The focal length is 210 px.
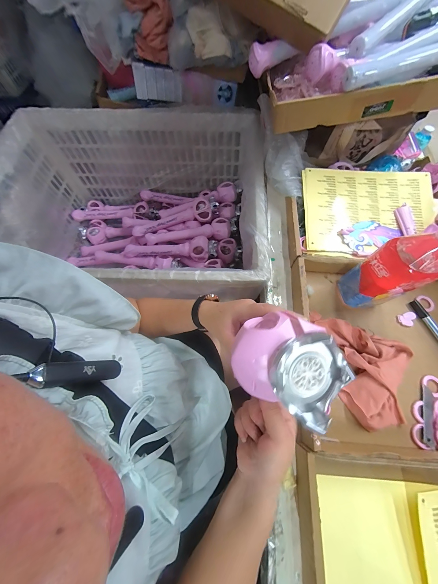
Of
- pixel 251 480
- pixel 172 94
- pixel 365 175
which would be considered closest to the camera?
pixel 251 480

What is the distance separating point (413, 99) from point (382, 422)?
603 millimetres

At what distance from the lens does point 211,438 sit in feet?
1.22

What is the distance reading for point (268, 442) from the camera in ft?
0.76

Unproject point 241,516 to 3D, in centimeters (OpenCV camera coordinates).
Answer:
(2.5, 25.4, 23.7)

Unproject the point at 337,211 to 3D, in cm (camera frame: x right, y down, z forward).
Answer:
(27.6, -18.8, 48.7)

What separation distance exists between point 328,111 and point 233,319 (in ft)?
1.55

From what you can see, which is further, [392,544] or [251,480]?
[392,544]

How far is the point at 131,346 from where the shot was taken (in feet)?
0.91

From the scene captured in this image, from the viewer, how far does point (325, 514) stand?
33.0 centimetres

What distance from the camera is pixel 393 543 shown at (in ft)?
1.01

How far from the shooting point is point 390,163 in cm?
52.3

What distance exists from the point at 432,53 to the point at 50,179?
3.574 feet

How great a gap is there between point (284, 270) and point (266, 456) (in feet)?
1.20

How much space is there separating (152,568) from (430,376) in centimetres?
51.8

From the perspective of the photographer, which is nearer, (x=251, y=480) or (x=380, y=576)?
(x=251, y=480)

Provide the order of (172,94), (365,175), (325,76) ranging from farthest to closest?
(172,94)
(365,175)
(325,76)

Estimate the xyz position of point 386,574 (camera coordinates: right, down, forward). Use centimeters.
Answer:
(23.9, 40.4, 29.9)

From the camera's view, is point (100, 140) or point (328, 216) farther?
point (100, 140)

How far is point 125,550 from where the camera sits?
6.92 inches

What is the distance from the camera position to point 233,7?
19.63 inches

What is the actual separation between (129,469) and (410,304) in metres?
0.58

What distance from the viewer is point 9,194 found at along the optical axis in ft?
2.04
